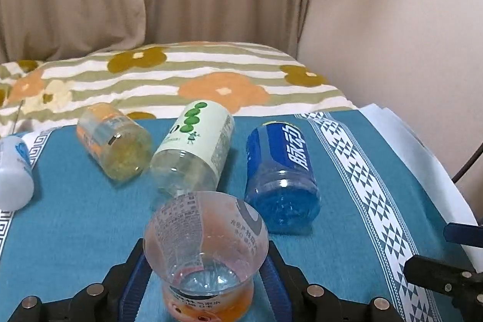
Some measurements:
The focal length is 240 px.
If you numbered the cup and the blue bottle at (x=280, y=189) from right to left, which would get number 1: the blue bottle at (x=280, y=189) or the cup?
=> the blue bottle
If the cup should be pushed toward the blue bottle at (x=280, y=189), do the fingers go on its right or left side in the camera image?
=> left
For a loop over y counting up from 0 in top-left-origin pixel coordinates, which is reached first, the cup or the small white bottle at (x=10, y=186)?
=> the small white bottle
If the lens is focused on the cup, should I tell the photographer to turn the focus farther or nearer to sharpen the small white bottle at (x=10, y=186)?
=> farther
If a horizontal line sweeps down the photo from its top edge, which would it touch first, the blue bottle at (x=280, y=189) or the cup?
=> the blue bottle
